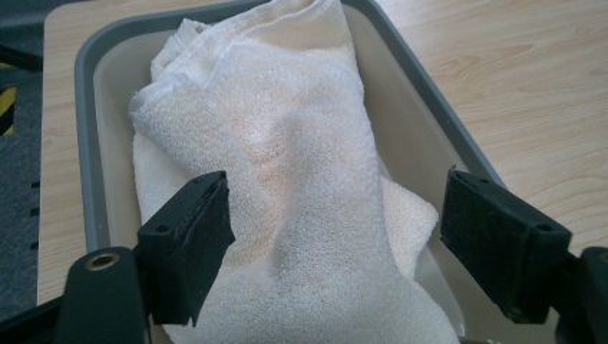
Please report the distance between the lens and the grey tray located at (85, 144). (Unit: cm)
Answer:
15.2cm
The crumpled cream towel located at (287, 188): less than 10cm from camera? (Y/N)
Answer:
N
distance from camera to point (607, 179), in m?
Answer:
0.268m
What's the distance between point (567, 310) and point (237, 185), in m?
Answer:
0.120m
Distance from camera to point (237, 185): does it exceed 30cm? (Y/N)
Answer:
N
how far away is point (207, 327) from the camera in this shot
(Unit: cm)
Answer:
12.4cm
